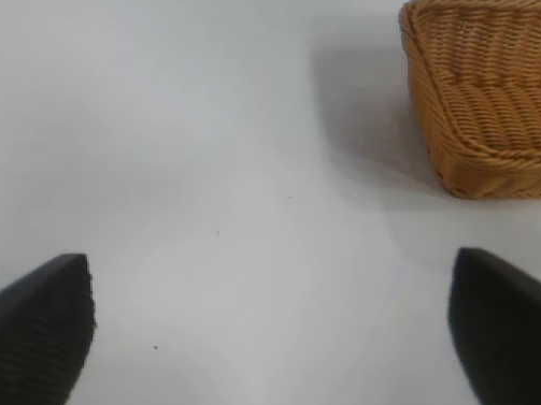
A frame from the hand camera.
- estimated 3D distance, the spot at [270, 59] to the spot at [191, 157]: 15.2 cm
- depth difference (the spot at [184, 178] farther than the spot at [188, 403]): 10.8 cm
- depth offset the spot at [171, 53] relative to the spot at [71, 135]: 7.4 cm
- the spot at [270, 59] distance from lens: 55.4 cm
- 3D distance between the spot at [71, 135] and the spot at [248, 307]: 21.8 cm
